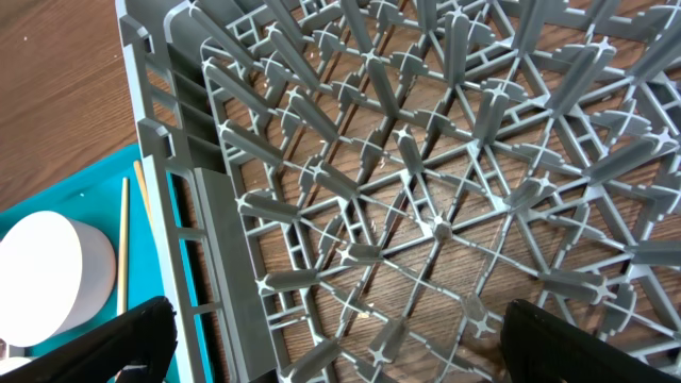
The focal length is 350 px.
The vertical direction in the picture that takes the thin wooden chopstick at (123, 255) to the grey dish rack at (202, 46) is up.
Decreasing the gripper's distance from the thin wooden chopstick at (123, 255) requires a lateral move to the left.
To reach the horizontal middle of the picture, the grey dish rack at (202, 46) must slide right.
